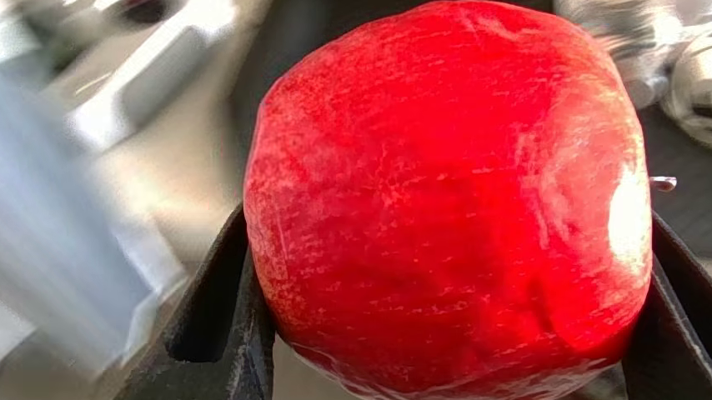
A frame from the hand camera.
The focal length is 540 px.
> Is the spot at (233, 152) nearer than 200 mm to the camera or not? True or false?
False.
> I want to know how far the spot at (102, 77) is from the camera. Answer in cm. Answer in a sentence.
Looking through the camera, the spot at (102, 77) is about 39.5 cm away.
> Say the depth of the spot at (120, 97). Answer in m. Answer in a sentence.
In camera coordinates, the spot at (120, 97) has a depth of 0.397 m.
